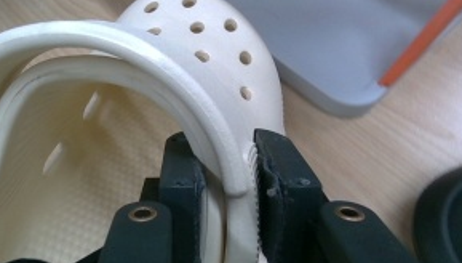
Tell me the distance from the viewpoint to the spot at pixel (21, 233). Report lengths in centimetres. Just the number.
14.1
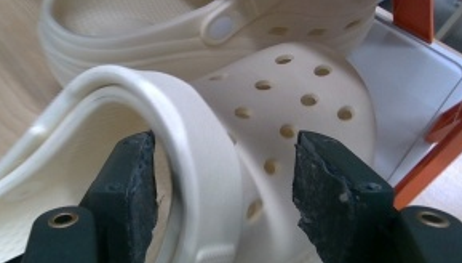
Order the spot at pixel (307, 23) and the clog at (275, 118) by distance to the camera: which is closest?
clog at (275, 118)
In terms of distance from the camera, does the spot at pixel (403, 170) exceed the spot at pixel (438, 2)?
no
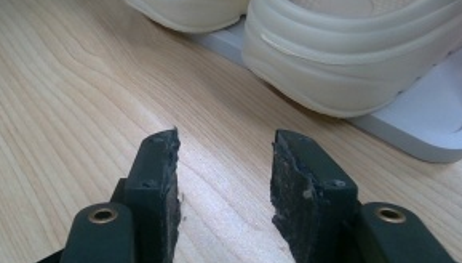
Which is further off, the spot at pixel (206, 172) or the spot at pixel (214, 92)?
spot at pixel (214, 92)
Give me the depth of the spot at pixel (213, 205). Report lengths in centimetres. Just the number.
16.6
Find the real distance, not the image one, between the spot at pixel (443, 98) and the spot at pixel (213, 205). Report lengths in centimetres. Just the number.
13.4
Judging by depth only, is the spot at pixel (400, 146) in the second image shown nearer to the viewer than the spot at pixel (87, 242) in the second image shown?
no
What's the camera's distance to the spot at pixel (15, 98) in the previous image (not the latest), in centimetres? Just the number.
22.4
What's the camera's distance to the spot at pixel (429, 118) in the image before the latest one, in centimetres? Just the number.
27.6
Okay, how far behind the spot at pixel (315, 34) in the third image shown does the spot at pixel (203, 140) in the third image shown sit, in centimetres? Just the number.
4.1
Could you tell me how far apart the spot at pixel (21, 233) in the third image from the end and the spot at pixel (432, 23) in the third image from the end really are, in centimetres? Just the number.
23.0
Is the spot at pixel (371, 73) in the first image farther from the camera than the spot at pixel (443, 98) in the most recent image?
yes
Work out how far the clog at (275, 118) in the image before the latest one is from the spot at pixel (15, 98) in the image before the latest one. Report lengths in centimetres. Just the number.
17.7
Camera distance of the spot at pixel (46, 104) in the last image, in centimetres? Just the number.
20.3
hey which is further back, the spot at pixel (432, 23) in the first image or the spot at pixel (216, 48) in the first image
spot at pixel (432, 23) in the first image
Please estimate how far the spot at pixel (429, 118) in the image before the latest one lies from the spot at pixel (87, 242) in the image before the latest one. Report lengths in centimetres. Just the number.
27.9
